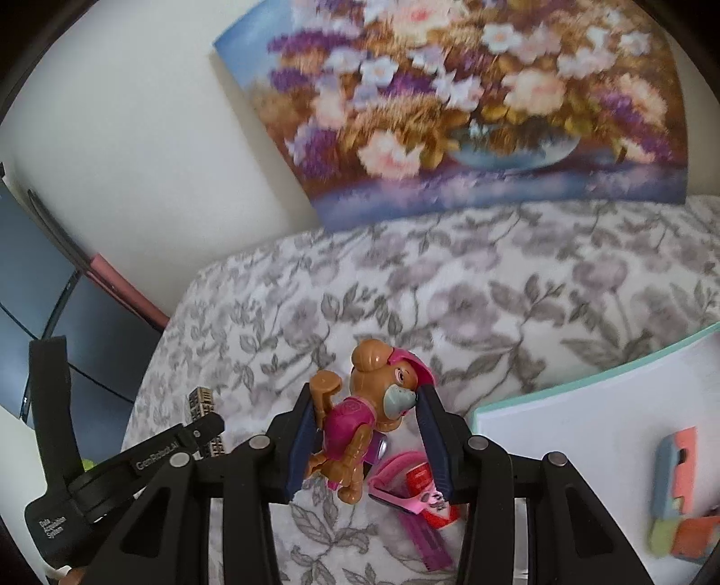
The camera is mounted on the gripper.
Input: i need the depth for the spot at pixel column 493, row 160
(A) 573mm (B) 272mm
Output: B
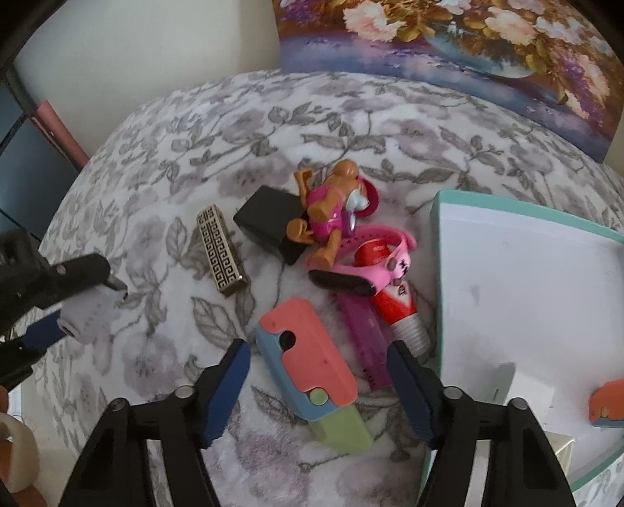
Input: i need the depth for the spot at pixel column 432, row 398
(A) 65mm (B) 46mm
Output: A
